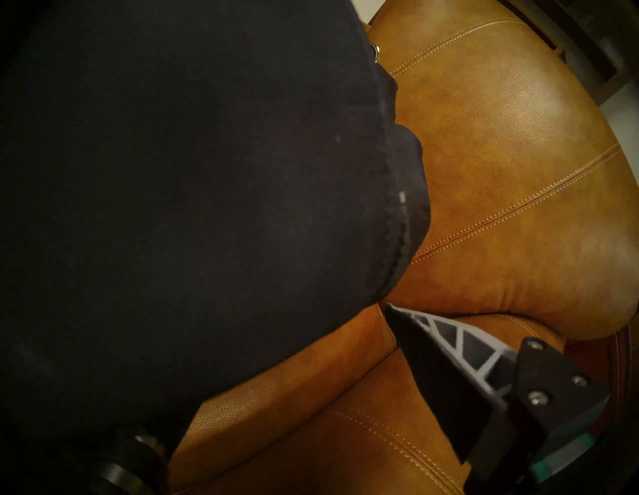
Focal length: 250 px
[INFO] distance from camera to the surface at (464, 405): 6.3 cm.
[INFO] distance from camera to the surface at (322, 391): 26.5 cm.
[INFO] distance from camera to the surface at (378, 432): 18.8 cm.
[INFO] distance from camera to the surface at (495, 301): 33.3 cm.
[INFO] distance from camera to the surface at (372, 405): 22.3 cm.
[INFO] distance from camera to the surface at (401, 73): 36.9 cm.
